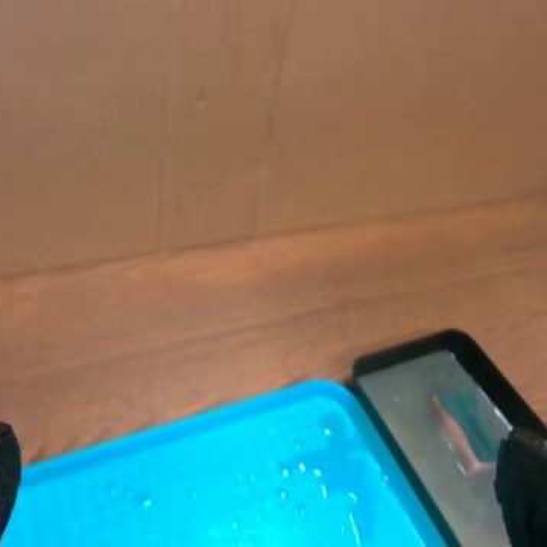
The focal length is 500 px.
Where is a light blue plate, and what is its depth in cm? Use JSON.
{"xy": [272, 471], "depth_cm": 51.9}
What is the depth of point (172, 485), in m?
0.493
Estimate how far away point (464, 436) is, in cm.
58.4
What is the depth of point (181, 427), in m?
0.529
